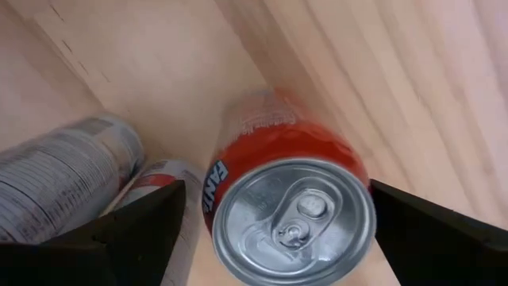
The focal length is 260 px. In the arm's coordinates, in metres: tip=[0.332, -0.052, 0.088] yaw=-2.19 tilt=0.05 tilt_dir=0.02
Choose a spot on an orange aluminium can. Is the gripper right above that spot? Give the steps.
Orange aluminium can: at (288, 206)
Spot straight below the gripper: (277, 187)
Error right in the image ≈ 0.001 m
Error up in the image ≈ 0.009 m (as if seen from straight overhead; perspective puts the point's pixel below the landing spot)
Image right, in the arm's axes = (cos(yaw), sin(yaw)) = (cos(-2.19), sin(-2.19)) = (-0.580, -0.814)
Image up, in the arm's axes = (-sin(yaw), cos(yaw)) = (0.814, -0.580)
Move = error right × image right + error up × image up = 0.001 × (-0.580, -0.814) + 0.009 × (0.814, -0.580) = (0.007, -0.006) m
New position = tip + move = (0.332, -0.052) + (0.007, -0.006) = (0.339, -0.058) m
Length of the move = √(0.007² + (-0.006)²) = 0.009 m
Lined up (within 0.02 m)? 0.009 < 0.02, so yes
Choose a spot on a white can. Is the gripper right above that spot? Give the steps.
White can: at (167, 171)
Spot straight below the gripper: (277, 187)
Error right in the image ≈ -0.072 m
Error up in the image ≈ -0.023 m (as if seen from straight overhead; perspective puts the point's pixel above the landing spot)
Image right, in the arm's axes = (cos(yaw), sin(yaw)) = (cos(-2.19), sin(-2.19)) = (-0.580, -0.814)
Image up, in the arm's axes = (-sin(yaw), cos(yaw)) = (0.814, -0.580)
Move = error right × image right + error up × image up = -0.072 × (-0.580, -0.814) + (-0.023) × (0.814, -0.580) = (0.023, 0.072) m
New position = tip + move = (0.332, -0.052) + (0.023, 0.072) = (0.355, 0.020) m
Length of the move = √(0.023² + 0.072²) = 0.076 m
Lined up (within 0.02 m)? 0.076 ≥ 0.02, so no
